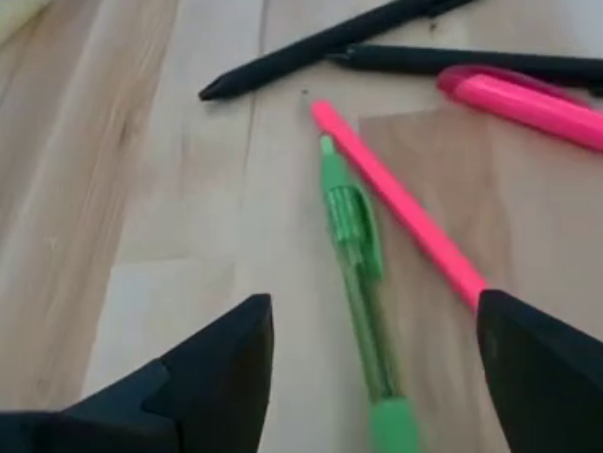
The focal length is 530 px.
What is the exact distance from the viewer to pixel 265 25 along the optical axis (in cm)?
24.4

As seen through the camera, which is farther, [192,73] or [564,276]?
[192,73]

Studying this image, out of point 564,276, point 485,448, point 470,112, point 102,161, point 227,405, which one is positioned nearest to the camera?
point 227,405

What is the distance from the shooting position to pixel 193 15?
25.9 centimetres

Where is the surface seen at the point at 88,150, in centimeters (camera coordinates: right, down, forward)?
(-8.7, -3.1, 22.0)

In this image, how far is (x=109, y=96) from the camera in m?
0.237

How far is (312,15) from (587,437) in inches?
8.62

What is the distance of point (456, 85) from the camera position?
193mm

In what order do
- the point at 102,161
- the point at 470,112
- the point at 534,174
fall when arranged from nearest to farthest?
1. the point at 534,174
2. the point at 470,112
3. the point at 102,161

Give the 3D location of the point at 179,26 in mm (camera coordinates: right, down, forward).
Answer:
(-59, -96, 256)

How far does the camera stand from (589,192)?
165mm

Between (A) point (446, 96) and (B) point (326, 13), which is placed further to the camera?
(B) point (326, 13)

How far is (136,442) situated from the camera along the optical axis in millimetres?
48

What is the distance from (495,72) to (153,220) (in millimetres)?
137

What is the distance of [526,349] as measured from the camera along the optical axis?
0.082 meters

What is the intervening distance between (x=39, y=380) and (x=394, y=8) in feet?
0.638

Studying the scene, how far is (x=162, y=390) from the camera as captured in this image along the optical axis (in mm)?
67

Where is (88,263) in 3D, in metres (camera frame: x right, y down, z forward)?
(-0.074, 0.013, 0.188)

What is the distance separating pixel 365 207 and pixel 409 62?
0.234 ft

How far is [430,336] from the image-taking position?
0.150 metres

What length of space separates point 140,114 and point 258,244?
0.089 m
